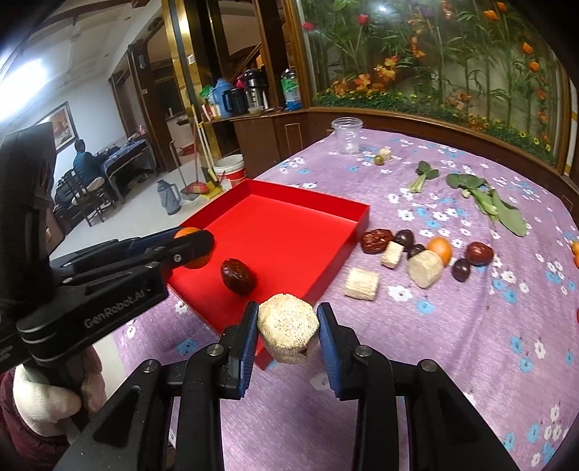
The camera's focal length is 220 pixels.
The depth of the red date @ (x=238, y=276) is 23.1 cm.
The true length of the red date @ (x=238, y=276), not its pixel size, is 4.7 cm.
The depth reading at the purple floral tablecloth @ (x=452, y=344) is 15.6 cm.
